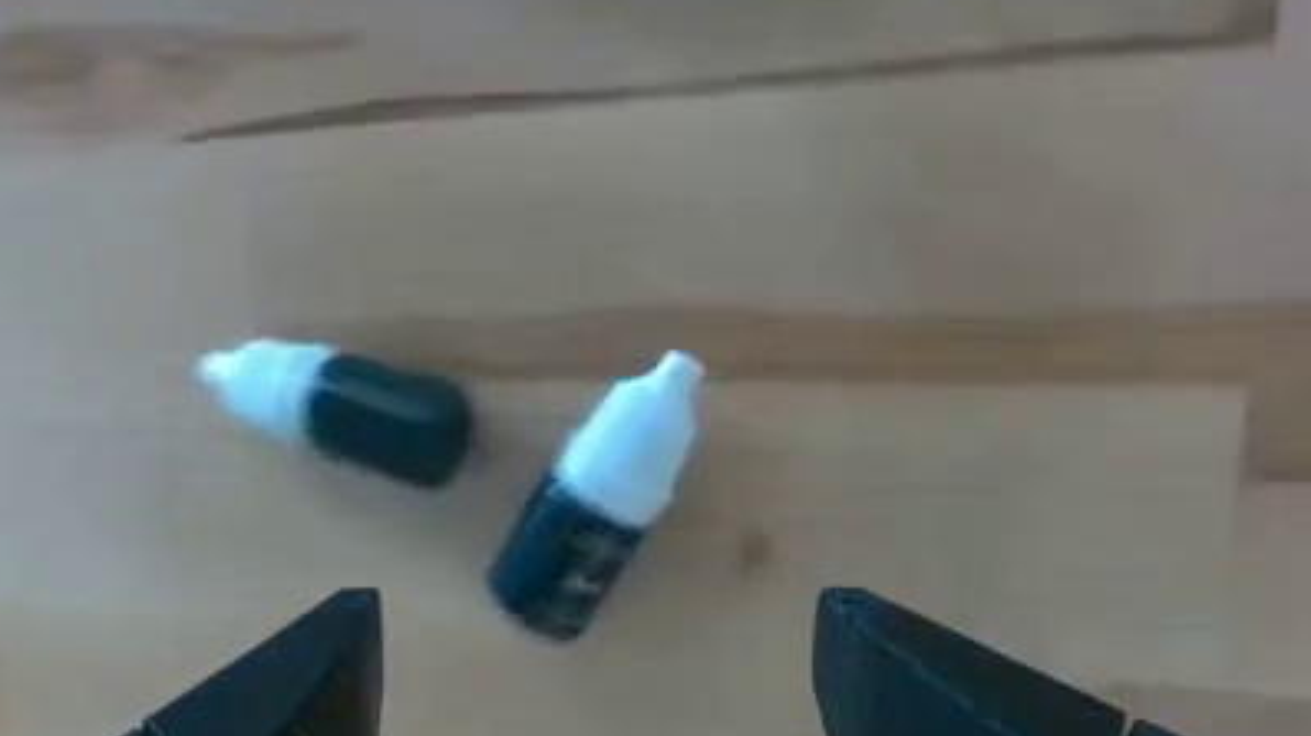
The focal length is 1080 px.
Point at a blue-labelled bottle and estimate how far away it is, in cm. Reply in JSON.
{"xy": [596, 506], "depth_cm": 16.3}
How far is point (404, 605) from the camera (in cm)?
19.8
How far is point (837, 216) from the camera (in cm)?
15.8
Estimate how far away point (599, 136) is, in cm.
16.8
